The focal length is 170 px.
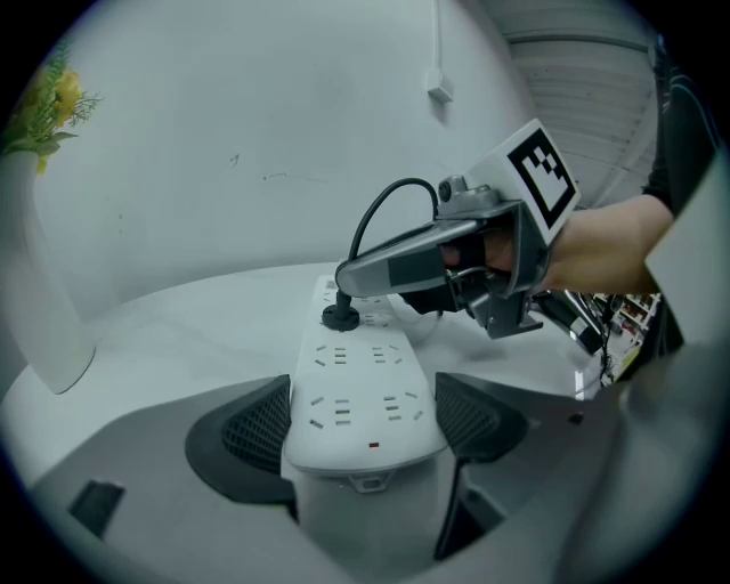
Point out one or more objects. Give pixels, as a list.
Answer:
- flowers (40, 104)

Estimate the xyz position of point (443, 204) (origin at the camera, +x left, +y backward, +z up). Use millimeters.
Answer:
(-71, -141, 80)

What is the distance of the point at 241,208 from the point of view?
26.2 cm

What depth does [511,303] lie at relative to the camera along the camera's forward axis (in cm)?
10.8

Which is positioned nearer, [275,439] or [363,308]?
[275,439]

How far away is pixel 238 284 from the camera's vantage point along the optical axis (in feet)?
0.823

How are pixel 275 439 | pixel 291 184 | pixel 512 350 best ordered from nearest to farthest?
pixel 275 439 → pixel 512 350 → pixel 291 184

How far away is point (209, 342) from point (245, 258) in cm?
21.0

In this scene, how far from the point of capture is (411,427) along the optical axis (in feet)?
0.245

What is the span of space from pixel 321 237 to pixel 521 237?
0.367 m

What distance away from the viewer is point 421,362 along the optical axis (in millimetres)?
165

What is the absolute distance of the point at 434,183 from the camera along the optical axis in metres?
0.499

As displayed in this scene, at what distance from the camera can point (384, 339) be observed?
12.2 centimetres

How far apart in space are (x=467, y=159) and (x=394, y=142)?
0.412m

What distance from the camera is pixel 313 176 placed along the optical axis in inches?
12.25

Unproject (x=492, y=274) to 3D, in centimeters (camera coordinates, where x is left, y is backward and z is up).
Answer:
(-9.8, -11.6, 1.3)

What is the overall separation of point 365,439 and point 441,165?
2.315 ft

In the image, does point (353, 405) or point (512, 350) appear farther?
point (512, 350)
